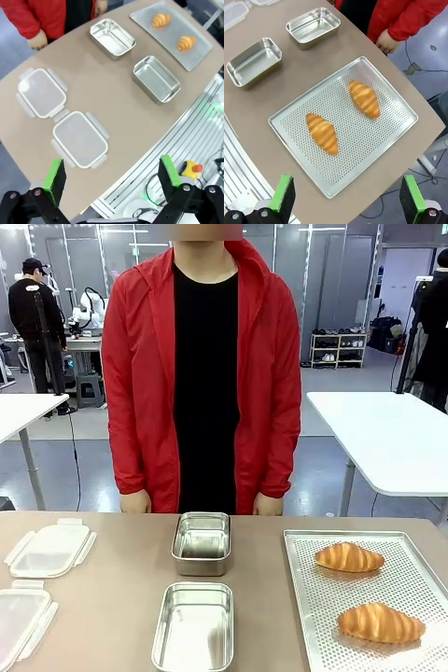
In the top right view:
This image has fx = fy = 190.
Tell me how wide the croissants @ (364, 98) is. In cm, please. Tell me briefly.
To grasp the croissants @ (364, 98), the gripper must open about 6.6 cm.

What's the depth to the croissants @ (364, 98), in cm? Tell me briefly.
In this image, the depth of the croissants @ (364, 98) is roughly 58.5 cm.

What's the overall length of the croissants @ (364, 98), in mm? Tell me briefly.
Tip to tip, the croissants @ (364, 98) measures about 127 mm.

